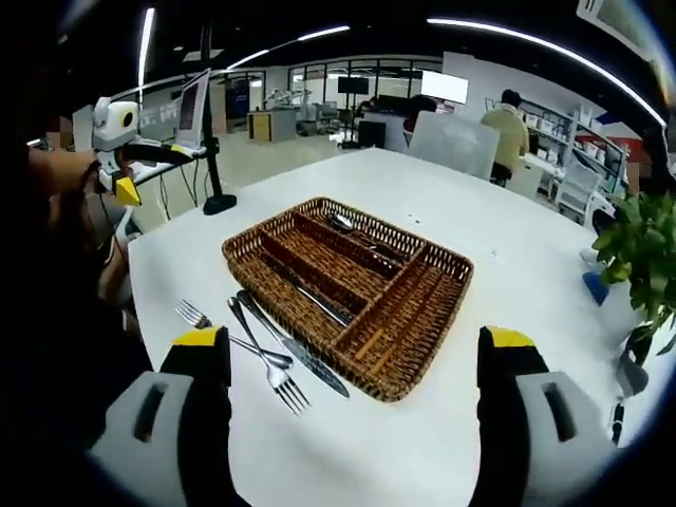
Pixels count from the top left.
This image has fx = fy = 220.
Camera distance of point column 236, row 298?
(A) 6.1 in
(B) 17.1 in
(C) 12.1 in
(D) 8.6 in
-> C
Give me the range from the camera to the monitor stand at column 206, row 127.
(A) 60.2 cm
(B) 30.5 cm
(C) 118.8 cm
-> A
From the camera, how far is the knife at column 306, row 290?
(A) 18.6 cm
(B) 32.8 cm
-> B
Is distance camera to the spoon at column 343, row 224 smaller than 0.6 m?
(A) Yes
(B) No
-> A
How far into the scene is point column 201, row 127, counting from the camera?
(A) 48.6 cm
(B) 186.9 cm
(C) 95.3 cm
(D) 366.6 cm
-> A
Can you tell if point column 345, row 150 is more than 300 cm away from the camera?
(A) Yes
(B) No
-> A
